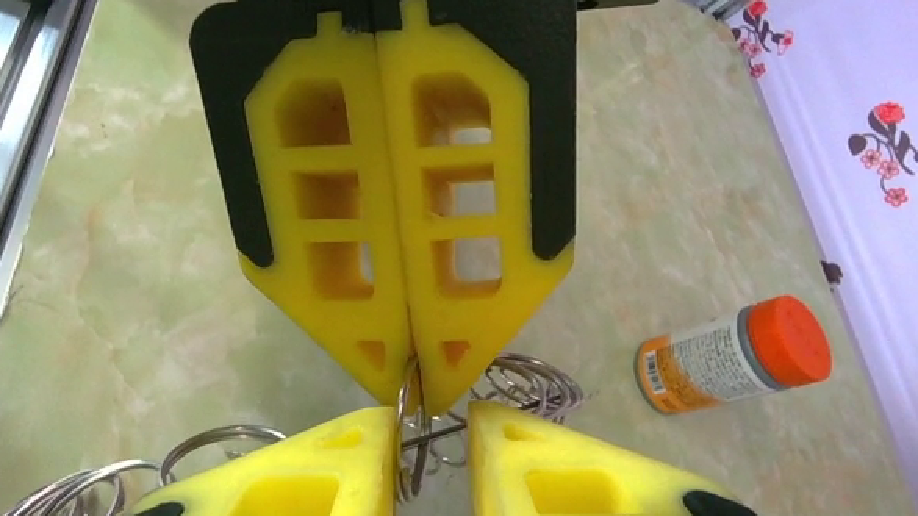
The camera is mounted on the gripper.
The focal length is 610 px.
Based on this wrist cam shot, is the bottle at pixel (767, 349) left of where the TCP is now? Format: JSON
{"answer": false}

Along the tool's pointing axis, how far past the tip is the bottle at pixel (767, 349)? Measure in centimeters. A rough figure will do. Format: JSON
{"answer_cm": 21}

